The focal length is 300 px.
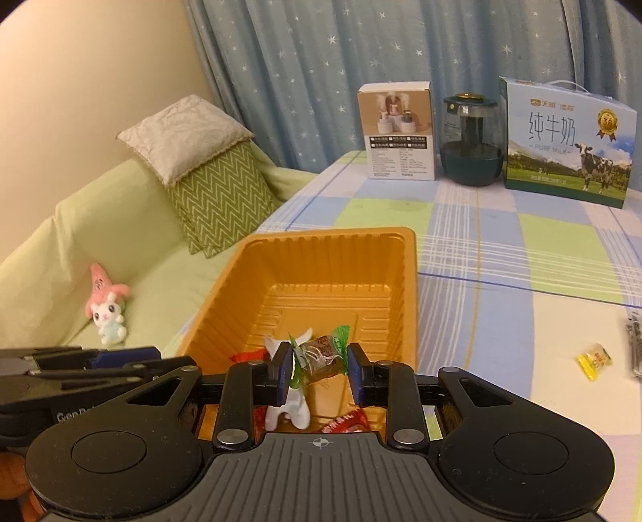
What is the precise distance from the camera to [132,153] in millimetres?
1082

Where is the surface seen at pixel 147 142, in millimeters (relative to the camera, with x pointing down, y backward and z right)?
(-534, -960, -679)

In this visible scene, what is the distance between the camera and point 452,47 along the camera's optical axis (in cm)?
54.9

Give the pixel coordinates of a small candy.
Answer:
[594,360]

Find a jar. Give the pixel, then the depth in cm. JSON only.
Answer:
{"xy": [472, 145], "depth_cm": 44.8}

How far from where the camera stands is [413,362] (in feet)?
0.67

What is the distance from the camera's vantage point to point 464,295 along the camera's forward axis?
1.035 ft

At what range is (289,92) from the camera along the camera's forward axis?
1.05 metres

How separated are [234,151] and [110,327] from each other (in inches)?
32.77

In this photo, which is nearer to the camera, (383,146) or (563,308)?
(563,308)

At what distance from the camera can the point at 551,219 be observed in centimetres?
37.3

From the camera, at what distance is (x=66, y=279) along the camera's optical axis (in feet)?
2.90

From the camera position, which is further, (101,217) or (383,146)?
(101,217)

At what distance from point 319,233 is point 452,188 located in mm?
305

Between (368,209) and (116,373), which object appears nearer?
(116,373)

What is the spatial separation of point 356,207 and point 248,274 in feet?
0.77

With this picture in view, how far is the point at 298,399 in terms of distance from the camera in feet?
0.81

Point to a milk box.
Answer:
(566, 145)

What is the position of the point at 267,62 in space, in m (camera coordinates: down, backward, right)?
(-0.883, -0.987, -0.215)

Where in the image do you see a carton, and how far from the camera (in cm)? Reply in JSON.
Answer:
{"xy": [399, 133], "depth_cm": 49.6}

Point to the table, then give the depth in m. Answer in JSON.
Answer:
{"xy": [502, 257], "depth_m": 0.343}

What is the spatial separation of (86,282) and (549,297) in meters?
1.43
